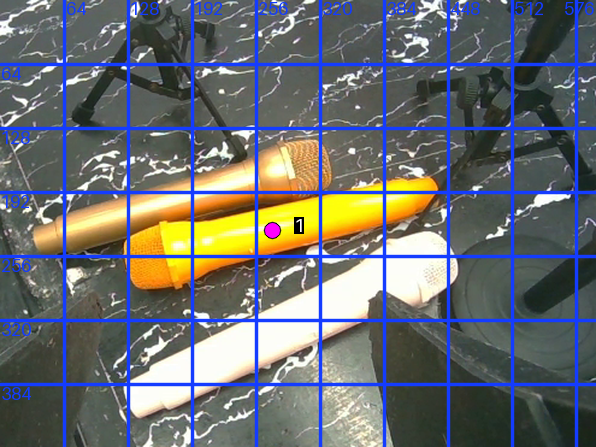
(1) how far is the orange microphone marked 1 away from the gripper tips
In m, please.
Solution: 0.19
